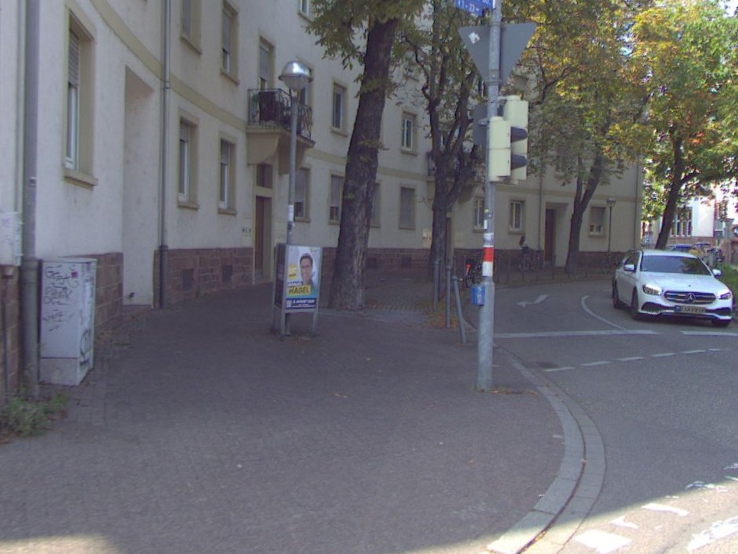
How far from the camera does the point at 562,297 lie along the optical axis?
21224 millimetres

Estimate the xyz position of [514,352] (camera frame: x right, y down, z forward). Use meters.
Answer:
(2.10, 1.05, 11.34)

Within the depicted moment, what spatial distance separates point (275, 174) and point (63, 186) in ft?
47.0

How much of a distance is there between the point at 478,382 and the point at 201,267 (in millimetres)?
9036

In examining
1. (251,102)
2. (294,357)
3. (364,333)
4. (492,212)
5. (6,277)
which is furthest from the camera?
(492,212)

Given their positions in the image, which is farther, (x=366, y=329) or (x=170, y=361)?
(x=366, y=329)

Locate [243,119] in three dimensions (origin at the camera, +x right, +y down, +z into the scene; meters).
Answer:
(-3.12, -3.77, 19.09)

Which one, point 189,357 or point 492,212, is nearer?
point 189,357

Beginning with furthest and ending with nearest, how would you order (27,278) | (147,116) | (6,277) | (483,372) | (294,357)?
(147,116) → (294,357) → (483,372) → (27,278) → (6,277)

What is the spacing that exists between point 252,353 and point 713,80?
28.9m

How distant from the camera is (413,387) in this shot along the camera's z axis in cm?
791

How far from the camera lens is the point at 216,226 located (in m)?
17.4

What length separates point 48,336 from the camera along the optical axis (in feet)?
21.6

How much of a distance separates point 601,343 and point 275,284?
5.14 m

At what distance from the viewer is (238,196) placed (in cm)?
1891

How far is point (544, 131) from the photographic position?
34298mm

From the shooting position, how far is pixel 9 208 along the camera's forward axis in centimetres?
566

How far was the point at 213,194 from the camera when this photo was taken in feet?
55.8

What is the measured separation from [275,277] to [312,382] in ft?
11.2

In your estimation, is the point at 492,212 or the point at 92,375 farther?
the point at 492,212

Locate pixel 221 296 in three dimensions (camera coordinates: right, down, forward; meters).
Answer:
(-3.01, 0.37, 15.71)

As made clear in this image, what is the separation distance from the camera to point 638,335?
43.2ft

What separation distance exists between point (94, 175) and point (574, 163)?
28.6m
